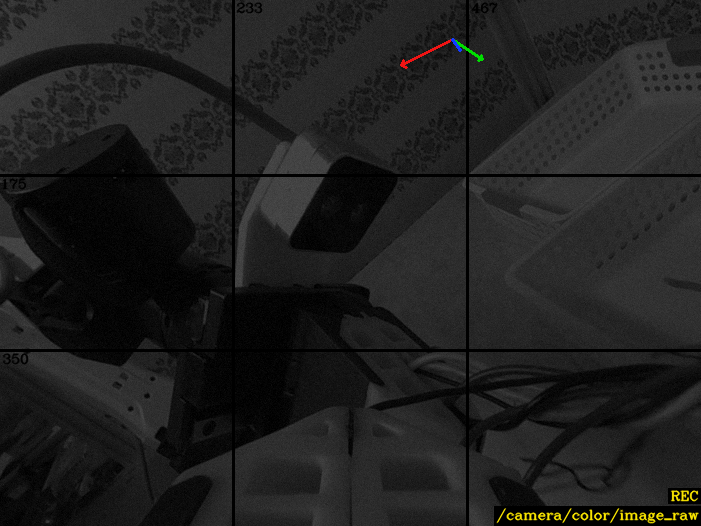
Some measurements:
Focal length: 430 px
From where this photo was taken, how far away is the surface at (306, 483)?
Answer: It's about 7.3 cm away.
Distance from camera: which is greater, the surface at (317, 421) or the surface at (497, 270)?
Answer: It's the surface at (497, 270).
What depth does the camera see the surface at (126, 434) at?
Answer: That's 71.1 cm.
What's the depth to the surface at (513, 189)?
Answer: I'd estimate 60.4 cm.
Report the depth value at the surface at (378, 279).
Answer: Roughly 70.6 cm.
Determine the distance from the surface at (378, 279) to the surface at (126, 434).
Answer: About 49.1 cm.
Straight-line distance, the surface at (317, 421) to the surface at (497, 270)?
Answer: Looks like 49.8 cm.
